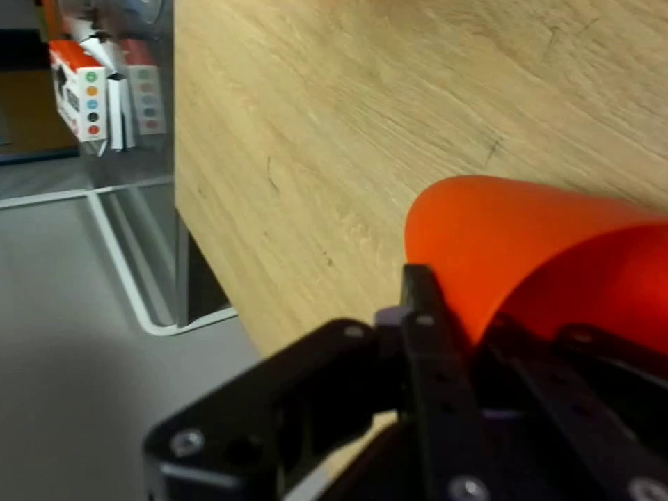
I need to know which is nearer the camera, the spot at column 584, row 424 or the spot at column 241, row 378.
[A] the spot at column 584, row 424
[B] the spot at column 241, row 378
A

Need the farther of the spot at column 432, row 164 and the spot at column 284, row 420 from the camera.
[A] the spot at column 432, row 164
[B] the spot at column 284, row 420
A

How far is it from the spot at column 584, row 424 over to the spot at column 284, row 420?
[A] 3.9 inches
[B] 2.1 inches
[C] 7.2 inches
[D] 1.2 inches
B

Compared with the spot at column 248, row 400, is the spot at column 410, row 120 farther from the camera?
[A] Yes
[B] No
A

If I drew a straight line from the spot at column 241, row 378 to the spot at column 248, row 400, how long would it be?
0.3 inches.

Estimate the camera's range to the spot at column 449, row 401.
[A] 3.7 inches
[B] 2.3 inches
A

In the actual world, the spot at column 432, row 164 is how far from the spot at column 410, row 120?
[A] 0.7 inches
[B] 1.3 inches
B

